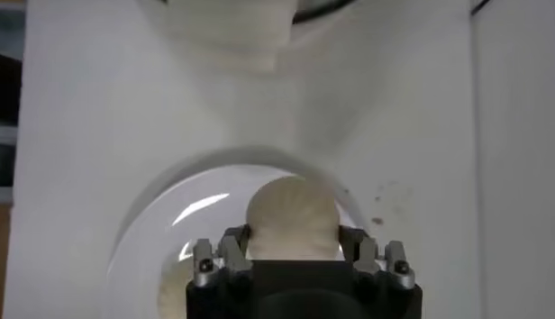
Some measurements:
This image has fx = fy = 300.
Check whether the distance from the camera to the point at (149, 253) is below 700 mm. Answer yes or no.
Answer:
Yes
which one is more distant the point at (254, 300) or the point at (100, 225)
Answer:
The point at (100, 225)
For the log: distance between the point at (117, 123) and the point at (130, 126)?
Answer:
15 mm
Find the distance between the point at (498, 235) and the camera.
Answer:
389 mm
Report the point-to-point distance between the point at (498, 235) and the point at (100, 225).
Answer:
503 mm
